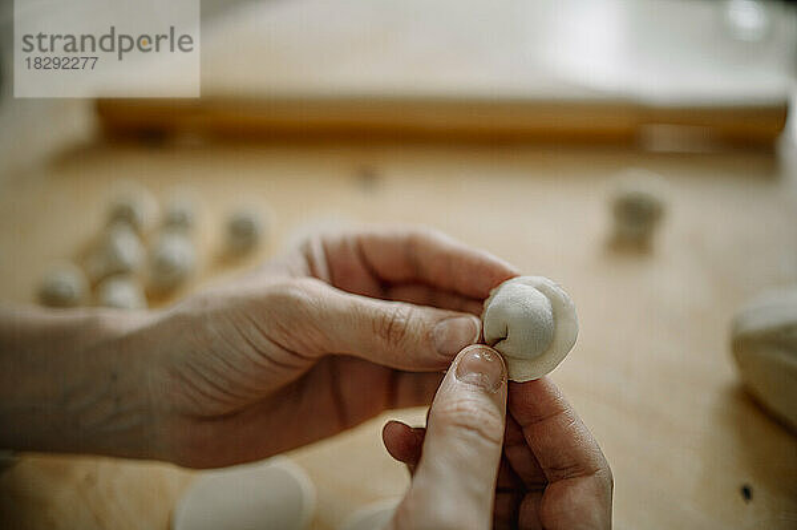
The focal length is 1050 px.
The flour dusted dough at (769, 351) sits 49.4 centimeters from the camera.
